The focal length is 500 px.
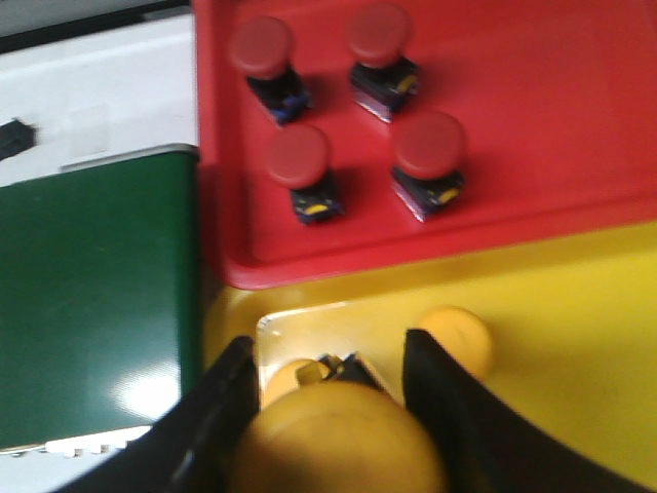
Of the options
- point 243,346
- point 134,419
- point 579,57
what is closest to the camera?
point 243,346

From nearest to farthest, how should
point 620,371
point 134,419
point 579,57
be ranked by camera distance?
point 134,419
point 620,371
point 579,57

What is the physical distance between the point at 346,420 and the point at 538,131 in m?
0.298

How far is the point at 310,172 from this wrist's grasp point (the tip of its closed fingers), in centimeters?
15.9

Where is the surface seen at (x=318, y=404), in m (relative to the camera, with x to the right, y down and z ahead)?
(-0.001, 0.029, 0.086)

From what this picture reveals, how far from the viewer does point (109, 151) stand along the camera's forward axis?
375 millimetres

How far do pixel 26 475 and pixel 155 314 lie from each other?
0.543ft

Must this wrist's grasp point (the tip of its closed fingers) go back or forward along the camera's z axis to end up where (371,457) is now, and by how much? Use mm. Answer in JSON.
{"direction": "back", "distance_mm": 36}

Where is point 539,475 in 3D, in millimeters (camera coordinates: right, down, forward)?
(26, 29, 62)

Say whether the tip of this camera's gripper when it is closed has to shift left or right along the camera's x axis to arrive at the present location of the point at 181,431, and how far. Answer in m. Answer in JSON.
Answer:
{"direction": "left", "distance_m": 0.024}

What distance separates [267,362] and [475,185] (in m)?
0.173

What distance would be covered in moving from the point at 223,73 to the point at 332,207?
13.6 centimetres

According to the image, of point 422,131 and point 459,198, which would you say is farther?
point 459,198

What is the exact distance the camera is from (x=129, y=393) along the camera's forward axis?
0.255 m

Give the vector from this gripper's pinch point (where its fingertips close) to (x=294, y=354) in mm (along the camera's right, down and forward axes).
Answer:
(-22, 42, 196)

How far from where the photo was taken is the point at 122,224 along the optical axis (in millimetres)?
280

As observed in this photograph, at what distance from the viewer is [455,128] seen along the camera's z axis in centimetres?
25.7

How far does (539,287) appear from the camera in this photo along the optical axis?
0.305 metres

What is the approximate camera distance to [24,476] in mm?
326

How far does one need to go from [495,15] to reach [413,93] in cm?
9.2

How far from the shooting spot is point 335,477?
0.080 metres

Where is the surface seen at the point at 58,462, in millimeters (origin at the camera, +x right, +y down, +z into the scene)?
(-170, 145, 325)

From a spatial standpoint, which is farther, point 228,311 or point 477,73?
point 477,73

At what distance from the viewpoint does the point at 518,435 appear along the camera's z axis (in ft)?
0.236

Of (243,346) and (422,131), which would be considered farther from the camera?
(422,131)

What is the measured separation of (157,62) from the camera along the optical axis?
39.2cm

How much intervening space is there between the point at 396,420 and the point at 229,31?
13.94 inches
